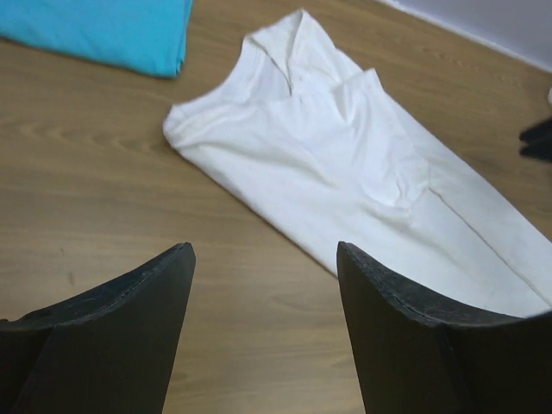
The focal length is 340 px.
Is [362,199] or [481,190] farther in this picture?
[481,190]

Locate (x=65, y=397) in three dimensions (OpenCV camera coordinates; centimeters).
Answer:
(-4.1, 3.5, 6.4)

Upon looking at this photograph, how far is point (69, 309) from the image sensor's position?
7.7 cm

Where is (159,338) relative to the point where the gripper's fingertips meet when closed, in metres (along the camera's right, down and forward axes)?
(-0.032, 0.023, -0.044)

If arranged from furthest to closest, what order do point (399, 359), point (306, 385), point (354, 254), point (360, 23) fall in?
point (360, 23)
point (306, 385)
point (354, 254)
point (399, 359)

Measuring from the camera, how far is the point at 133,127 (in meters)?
0.33

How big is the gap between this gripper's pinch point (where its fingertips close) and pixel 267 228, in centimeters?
20.9

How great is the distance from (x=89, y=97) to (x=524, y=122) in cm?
68.4

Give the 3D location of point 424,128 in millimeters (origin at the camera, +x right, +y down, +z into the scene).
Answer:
(209, -119, 480)

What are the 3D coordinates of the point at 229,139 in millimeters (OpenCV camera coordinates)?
(-49, -73, 342)

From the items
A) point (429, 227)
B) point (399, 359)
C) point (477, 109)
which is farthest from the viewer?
point (477, 109)

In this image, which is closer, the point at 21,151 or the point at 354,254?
the point at 354,254

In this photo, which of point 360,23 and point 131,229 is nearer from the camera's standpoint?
point 131,229

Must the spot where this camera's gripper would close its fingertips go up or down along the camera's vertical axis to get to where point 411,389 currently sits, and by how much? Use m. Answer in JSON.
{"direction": "down", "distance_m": 0.021}

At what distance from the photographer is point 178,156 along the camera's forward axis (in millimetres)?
340

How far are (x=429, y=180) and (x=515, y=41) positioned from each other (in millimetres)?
404

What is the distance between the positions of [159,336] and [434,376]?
0.262 ft

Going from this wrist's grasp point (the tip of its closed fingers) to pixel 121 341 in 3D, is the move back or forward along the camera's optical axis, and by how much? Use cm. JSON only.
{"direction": "back", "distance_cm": 6.9}

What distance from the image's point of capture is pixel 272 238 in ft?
1.17

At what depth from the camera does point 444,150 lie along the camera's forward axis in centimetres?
48.5

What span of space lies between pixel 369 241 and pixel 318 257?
7.2 centimetres

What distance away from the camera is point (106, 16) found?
12.96 inches

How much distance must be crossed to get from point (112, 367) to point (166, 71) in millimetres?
331

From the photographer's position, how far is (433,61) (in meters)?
0.54

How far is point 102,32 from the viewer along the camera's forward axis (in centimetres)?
32.3

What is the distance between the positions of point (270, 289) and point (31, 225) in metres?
0.22

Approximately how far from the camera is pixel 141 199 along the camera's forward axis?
12.46 inches
